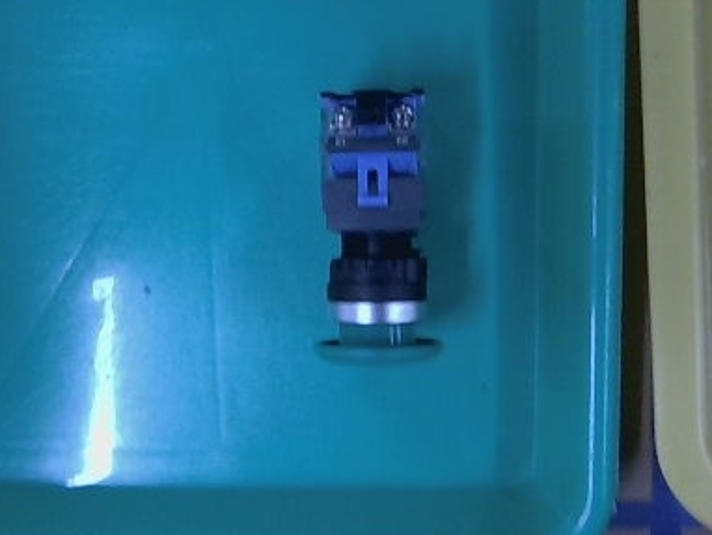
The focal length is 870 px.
> From the camera's viewpoint, is the spot at (315,151) closer in than the button at (375,226)?
No
> What distance separates the spot at (254,418) from the camera (cm)? Digits only.
29.0
> What depth does the camera see the spot at (97,127) at (cm)? Digits only.
28.0
> What's the distance to the spot at (563,271) from the camera position (cm)? Digits only.
26.4
> Estimate the camera's range to the spot at (95,356). [cm] Digits only.
29.1
> What is the distance between the camera and the spot at (254,51) (cm)? Digits only.
27.4
> If you measured straight from the button at (375,226) to the spot at (140,355) with a ruler, what would you get (cm)? Digits only.
10.2
